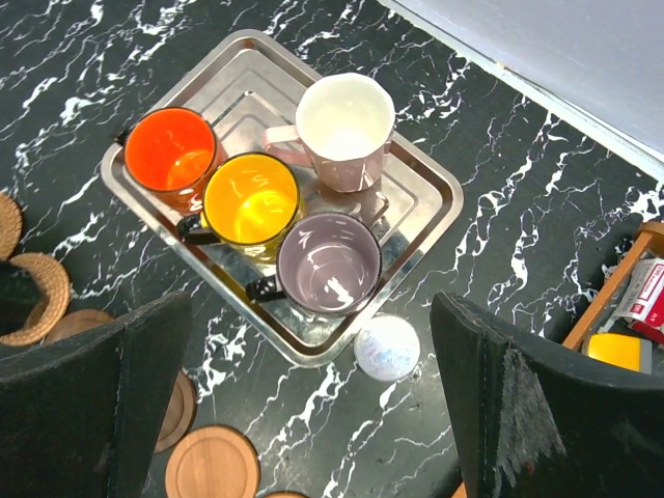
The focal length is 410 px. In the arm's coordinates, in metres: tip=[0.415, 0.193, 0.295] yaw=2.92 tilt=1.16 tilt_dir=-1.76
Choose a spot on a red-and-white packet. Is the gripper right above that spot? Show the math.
Red-and-white packet: at (641, 305)
Where the gripper would land: (337, 342)
Offset right in the picture ≈ 0.284 m
Offset up in the picture ≈ 0.028 m
Picture right, in the arm's axes = (cos(yaw), sin(yaw)) = (cos(2.92), sin(2.92)) = (-0.976, 0.220)
Picture up, in the arm's axes = (-sin(yaw), cos(yaw)) = (-0.220, -0.976)
Move = offset right × picture right + offset up × picture up = 0.284 × (-0.976, 0.220) + 0.028 × (-0.220, -0.976) = (-0.283, 0.035) m
New position = tip + move = (0.415, 0.193) + (-0.283, 0.035) = (0.132, 0.228) m
Length of the move = √((-0.283)² + 0.035²) = 0.285 m
Lined up (within 0.02 m)? 0.285 ≥ 0.02, so no
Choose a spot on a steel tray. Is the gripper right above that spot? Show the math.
Steel tray: at (247, 87)
Where the gripper would land: (337, 342)
Offset right in the picture ≈ -0.104 m
Offset up in the picture ≈ 0.298 m
Picture right, in the arm's axes = (cos(yaw), sin(yaw)) = (cos(2.92), sin(2.92)) = (-0.976, 0.220)
Picture up, in the arm's axes = (-sin(yaw), cos(yaw)) = (-0.220, -0.976)
Move = offset right × picture right + offset up × picture up = -0.104 × (-0.976, 0.220) + 0.298 × (-0.220, -0.976) = (0.036, -0.314) m
New position = tip + move = (0.415, 0.193) + (0.036, -0.314) = (0.451, -0.121) m
Length of the move = √(0.036² + (-0.314)²) = 0.316 m
Lined up (within 0.02 m)? 0.316 ≥ 0.02, so no
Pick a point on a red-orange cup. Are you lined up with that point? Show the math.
Red-orange cup: at (173, 150)
Where the gripper would land: (337, 342)
Offset right in the picture ≈ -0.171 m
Offset up in the picture ≈ 0.199 m
Picture right, in the arm's axes = (cos(yaw), sin(yaw)) = (cos(2.92), sin(2.92)) = (-0.976, 0.220)
Picture up, in the arm's axes = (-sin(yaw), cos(yaw)) = (-0.220, -0.976)
Move = offset right × picture right + offset up × picture up = -0.171 × (-0.976, 0.220) + 0.199 × (-0.220, -0.976) = (0.123, -0.232) m
New position = tip + move = (0.415, 0.193) + (0.123, -0.232) = (0.538, -0.039) m
Length of the move = √(0.123² + (-0.232)²) = 0.263 m
Lined up (within 0.02 m)? 0.263 ≥ 0.02, so no
